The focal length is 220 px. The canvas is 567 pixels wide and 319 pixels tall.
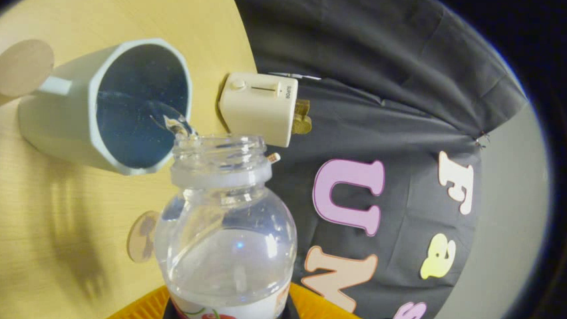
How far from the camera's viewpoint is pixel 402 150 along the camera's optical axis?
90.8cm

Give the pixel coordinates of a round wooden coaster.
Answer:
(21, 69)

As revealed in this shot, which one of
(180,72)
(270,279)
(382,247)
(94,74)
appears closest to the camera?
(94,74)

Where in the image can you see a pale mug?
[71, 119]

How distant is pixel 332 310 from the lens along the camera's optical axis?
8.8cm

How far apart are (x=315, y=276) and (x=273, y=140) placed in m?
0.589

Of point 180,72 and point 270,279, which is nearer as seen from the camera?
point 270,279

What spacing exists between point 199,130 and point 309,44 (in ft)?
2.217

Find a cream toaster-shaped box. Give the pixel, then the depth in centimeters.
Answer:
(259, 108), 43.4 centimeters

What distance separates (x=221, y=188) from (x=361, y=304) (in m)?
0.948

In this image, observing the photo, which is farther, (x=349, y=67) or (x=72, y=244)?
(x=349, y=67)

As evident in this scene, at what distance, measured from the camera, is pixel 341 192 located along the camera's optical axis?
831mm

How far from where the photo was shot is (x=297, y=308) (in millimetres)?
93

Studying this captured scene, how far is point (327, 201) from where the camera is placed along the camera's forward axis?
81.7 cm

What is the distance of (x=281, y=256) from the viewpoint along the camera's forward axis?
83mm

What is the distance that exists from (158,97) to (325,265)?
0.822 meters

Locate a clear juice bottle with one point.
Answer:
(227, 249)

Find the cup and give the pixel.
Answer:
(118, 106)

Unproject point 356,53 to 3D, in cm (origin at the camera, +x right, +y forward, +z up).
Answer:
(32.5, 76.8, 51.1)

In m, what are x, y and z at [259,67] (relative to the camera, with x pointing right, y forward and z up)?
(-0.089, 0.968, 0.513)

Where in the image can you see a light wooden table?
(4, 229)

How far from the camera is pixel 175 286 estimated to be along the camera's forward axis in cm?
6.9

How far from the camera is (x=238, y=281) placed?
7.1cm
